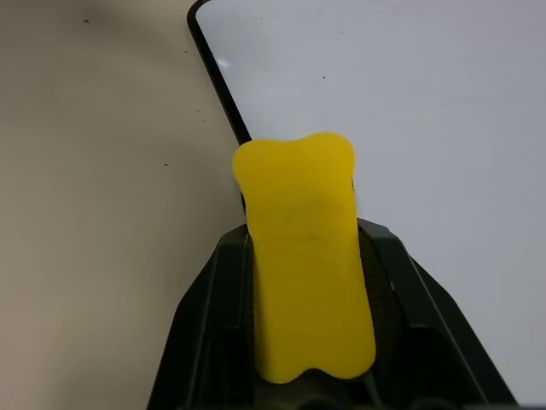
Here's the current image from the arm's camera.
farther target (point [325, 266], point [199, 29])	point [199, 29]
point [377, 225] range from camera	3.5 inches
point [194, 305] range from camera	2.5 inches
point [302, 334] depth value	2.9 inches
